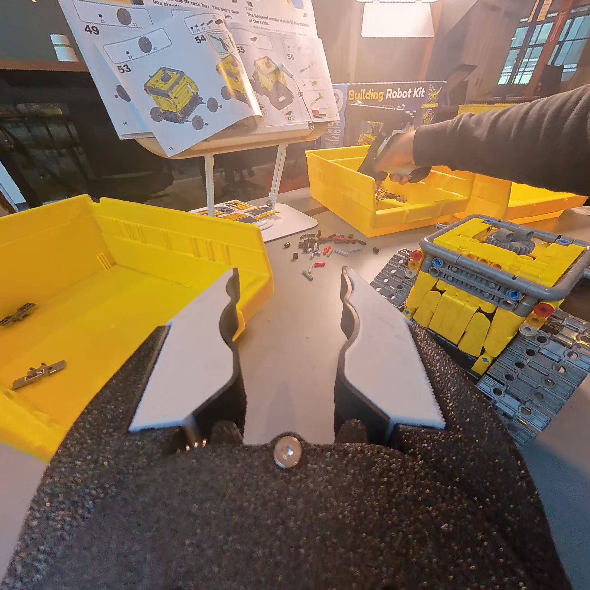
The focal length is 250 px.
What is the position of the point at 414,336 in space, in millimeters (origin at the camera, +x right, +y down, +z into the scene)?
(43, 15, 88)

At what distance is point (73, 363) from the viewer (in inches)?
9.48

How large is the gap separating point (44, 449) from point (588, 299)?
48.4 centimetres

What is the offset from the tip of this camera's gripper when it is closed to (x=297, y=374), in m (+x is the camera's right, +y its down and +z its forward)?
(0.003, 0.088, 0.079)

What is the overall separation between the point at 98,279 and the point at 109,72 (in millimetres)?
250

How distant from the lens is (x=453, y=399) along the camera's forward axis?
2.63 inches

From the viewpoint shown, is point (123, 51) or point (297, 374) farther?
point (123, 51)

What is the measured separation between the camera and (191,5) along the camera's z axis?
313 millimetres

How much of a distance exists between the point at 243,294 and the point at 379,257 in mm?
247

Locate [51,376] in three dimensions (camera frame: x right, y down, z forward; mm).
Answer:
(-226, 76, 230)

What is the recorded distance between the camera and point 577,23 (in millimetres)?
3552

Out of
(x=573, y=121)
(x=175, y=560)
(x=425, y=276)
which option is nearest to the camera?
(x=175, y=560)

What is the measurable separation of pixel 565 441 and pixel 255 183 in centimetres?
268.6

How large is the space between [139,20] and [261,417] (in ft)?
1.45

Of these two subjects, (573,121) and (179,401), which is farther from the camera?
(573,121)

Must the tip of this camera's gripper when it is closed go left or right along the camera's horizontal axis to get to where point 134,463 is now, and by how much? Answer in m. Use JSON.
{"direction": "left", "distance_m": 0.035}

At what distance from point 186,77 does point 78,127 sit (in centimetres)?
183.0

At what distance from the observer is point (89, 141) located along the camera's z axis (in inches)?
63.00

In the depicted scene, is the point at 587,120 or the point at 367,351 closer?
the point at 367,351

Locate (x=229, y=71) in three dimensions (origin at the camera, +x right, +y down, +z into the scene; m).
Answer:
(-0.082, -0.280, 0.310)

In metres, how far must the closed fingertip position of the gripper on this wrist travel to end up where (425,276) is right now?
0.11

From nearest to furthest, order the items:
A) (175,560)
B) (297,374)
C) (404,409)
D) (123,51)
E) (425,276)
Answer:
(175,560)
(404,409)
(425,276)
(297,374)
(123,51)

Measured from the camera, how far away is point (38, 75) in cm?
106.4

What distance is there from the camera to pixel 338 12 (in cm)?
54.9

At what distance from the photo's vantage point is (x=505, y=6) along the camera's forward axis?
8.168 feet

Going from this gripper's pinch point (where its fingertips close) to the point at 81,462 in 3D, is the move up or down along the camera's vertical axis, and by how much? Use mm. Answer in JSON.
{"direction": "down", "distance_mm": 51}

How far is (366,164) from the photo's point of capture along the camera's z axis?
50.3 centimetres
